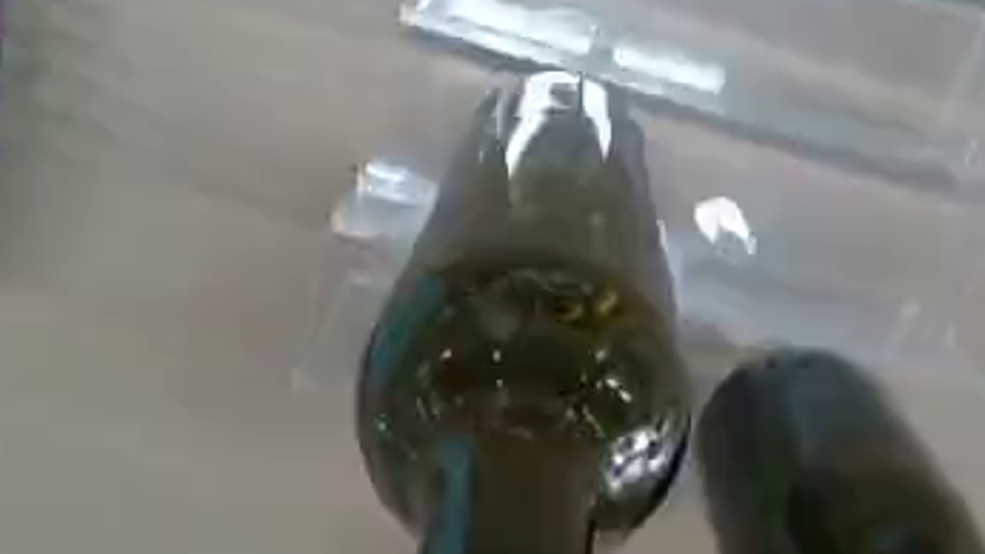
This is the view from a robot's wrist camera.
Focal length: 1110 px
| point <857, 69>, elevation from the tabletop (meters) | 0.000 |
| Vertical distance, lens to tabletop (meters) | 0.582 |
